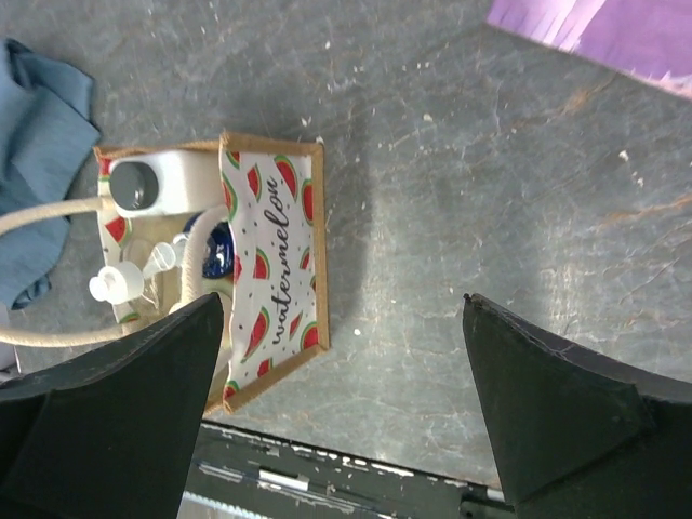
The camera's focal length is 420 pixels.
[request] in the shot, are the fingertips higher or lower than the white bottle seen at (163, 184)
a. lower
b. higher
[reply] a.
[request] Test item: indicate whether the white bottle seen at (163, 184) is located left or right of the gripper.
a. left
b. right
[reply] a.
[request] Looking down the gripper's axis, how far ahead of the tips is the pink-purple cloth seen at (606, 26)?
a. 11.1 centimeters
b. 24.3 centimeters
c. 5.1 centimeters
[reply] b.
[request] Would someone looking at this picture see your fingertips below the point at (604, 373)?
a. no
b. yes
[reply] a.
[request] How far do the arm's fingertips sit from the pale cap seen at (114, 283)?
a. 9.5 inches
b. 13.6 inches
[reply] a.
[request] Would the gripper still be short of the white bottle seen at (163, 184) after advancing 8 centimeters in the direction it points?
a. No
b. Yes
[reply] b.
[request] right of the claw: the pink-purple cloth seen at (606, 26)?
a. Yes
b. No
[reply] a.
